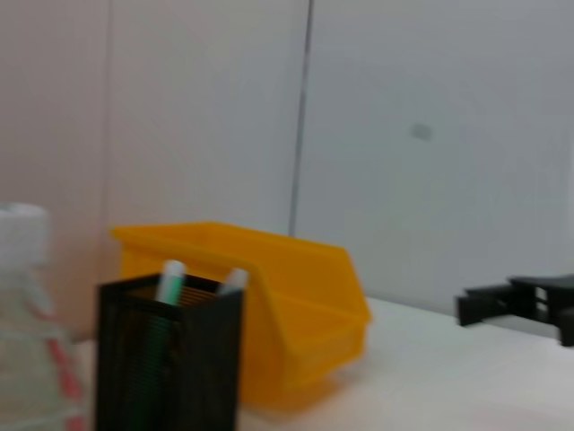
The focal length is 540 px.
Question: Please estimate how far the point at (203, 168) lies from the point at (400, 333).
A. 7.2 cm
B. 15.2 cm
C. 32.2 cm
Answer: C

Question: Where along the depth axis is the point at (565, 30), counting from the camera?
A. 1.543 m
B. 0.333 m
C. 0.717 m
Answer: C

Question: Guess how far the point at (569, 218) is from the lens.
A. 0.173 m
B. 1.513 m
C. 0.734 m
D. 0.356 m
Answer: C

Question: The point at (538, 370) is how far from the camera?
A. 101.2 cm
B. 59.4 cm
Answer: B

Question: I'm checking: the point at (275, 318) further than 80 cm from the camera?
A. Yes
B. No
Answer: B

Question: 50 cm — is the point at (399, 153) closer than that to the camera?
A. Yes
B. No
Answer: B

